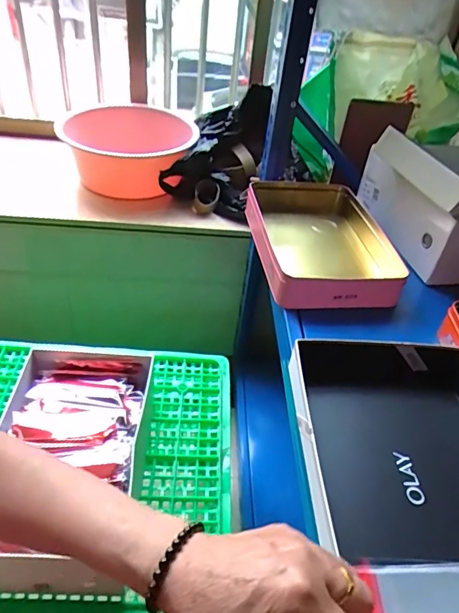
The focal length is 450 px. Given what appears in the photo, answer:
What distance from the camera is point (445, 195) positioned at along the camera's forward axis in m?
0.679

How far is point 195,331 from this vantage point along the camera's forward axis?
147.0cm

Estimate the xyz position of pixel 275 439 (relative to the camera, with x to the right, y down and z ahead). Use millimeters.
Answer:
(116, 334, 1145)

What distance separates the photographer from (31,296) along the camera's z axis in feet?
4.177

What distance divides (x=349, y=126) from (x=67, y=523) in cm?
89.5

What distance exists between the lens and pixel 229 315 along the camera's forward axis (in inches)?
55.24

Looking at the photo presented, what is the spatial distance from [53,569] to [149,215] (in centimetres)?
81.9

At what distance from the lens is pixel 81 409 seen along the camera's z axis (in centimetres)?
67.2

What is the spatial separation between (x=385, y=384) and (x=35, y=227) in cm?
89.8

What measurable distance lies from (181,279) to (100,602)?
0.849 metres

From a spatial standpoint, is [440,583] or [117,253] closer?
[440,583]

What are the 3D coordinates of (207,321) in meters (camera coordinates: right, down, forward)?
(-0.069, 0.049, 1.436)

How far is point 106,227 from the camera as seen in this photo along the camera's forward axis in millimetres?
1104

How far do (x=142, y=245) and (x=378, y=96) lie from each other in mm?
633

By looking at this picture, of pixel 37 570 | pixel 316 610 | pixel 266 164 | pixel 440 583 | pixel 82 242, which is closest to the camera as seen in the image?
pixel 316 610

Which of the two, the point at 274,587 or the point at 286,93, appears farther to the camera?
the point at 286,93

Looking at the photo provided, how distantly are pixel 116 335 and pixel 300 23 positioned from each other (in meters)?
1.024

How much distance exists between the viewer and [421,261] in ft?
2.444

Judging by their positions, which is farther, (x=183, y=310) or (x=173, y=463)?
(x=183, y=310)

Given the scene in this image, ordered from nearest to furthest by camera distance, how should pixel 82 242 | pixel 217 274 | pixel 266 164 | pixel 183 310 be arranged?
1. pixel 266 164
2. pixel 82 242
3. pixel 217 274
4. pixel 183 310

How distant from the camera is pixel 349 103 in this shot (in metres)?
0.904

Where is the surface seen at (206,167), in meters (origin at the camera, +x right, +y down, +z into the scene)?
(-0.056, -0.342, 1.121)

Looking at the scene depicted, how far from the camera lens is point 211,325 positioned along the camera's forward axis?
1.444m
